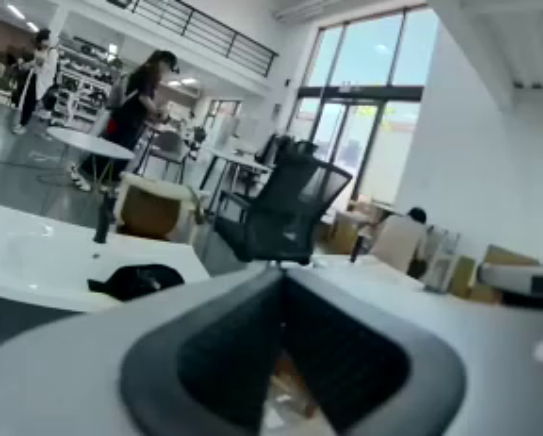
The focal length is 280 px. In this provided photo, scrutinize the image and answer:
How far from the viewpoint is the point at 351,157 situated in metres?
5.33

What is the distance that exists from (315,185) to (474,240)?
296.9cm

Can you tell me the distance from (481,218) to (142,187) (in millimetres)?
3844

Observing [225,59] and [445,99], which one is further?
[225,59]

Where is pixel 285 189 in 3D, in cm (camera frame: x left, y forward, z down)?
(-7.4, 148.5, -14.4)

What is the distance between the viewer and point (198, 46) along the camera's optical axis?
5.67m

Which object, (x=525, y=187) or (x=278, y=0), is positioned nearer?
(x=525, y=187)

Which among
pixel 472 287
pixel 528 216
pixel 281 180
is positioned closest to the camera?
pixel 281 180

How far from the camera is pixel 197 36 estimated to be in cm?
571.6

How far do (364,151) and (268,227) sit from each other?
162.18 inches

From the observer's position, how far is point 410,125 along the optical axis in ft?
14.35

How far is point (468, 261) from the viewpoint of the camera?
3.31 meters

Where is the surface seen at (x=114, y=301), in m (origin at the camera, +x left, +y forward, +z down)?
(0.410, 0.728, 0.238)

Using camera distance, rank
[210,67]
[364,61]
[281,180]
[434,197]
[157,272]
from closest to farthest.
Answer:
[157,272] < [281,180] < [434,197] < [364,61] < [210,67]

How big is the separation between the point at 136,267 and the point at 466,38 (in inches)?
111.93

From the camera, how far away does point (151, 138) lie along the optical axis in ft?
11.23

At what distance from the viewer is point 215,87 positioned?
682.3 cm

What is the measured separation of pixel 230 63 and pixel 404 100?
13.858 ft

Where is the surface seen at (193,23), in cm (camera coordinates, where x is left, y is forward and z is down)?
(192.6, 553.5, -449.6)

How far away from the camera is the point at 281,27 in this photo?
6644 mm

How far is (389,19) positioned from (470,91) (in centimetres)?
271.4

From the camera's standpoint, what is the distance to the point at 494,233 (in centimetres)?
310.4

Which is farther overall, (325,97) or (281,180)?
(325,97)
